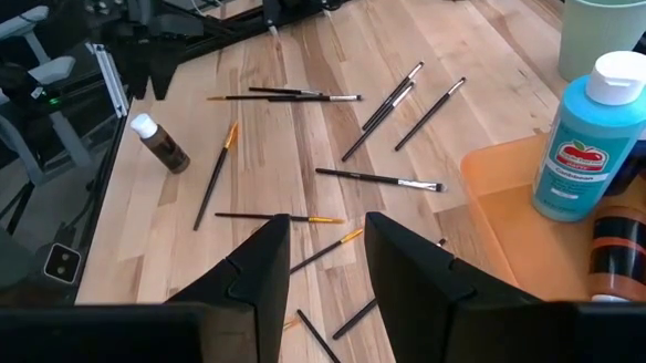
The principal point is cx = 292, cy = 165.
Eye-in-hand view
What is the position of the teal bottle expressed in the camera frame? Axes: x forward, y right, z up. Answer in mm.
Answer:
(231, 195, 30)
